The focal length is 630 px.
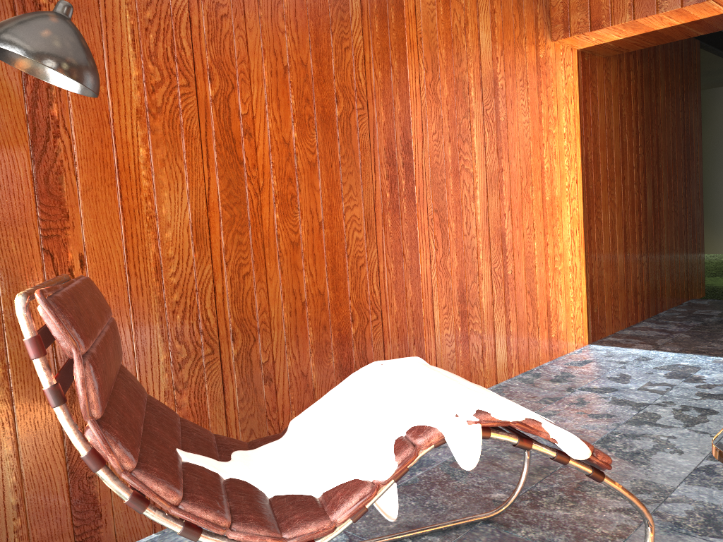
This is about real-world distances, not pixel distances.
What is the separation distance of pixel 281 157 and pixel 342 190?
13.2 inches

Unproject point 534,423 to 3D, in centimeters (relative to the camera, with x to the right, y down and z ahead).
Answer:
(37, 33, 135)

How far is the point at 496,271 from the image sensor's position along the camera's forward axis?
11.2 feet

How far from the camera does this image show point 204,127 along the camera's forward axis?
213 centimetres

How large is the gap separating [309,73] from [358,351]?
1151mm

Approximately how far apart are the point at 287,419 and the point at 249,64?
133 cm

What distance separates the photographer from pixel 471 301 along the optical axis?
10.7 feet

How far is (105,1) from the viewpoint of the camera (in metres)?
1.88

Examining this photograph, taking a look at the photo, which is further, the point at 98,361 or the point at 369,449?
the point at 369,449

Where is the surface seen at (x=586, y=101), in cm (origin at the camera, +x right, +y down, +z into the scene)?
(150, -113, 417)

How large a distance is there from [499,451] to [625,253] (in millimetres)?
2731

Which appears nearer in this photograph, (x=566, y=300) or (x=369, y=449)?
(x=369, y=449)

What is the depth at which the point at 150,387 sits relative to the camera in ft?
6.56

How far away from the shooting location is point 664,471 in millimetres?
2210

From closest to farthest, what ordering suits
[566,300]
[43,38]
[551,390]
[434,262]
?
[43,38]
[434,262]
[551,390]
[566,300]

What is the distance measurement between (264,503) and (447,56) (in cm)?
244

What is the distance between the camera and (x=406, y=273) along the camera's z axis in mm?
2886

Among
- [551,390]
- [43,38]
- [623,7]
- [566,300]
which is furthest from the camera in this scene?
[566,300]

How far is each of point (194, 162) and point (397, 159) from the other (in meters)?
1.04

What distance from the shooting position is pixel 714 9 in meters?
3.38

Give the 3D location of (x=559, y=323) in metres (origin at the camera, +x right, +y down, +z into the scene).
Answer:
(1.25, 0.33, 3.95)

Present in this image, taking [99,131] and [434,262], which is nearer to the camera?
[99,131]

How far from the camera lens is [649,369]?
11.6 ft
